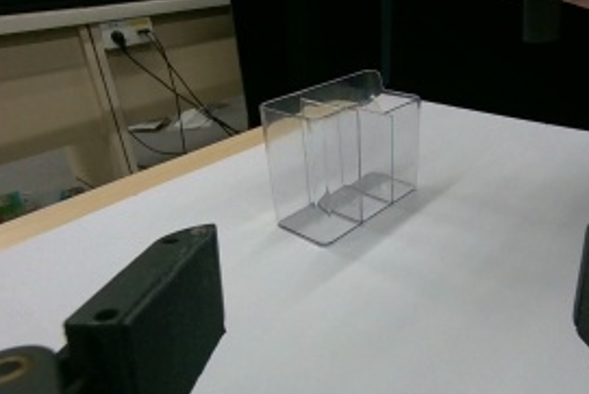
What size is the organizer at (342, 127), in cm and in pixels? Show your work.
Physical size: about 12.2 cm
Edge pixels: (334, 82), (358, 224)
Apparent size = sqrt((358 - 334)^2 + (224 - 82)^2) = 144 px
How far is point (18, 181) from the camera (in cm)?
186.2
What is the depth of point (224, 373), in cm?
26.1
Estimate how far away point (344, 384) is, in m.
0.253
